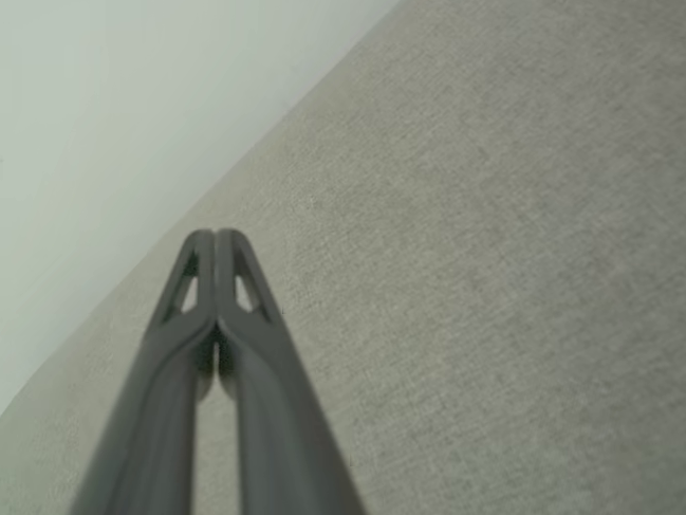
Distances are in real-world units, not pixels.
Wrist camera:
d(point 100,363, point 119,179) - 0.30 metres
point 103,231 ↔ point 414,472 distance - 0.63 metres
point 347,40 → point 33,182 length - 0.45 metres
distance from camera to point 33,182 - 0.63 metres
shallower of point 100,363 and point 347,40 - point 100,363
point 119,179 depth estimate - 0.65 metres
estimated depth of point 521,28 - 0.27 metres
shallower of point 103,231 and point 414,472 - point 414,472
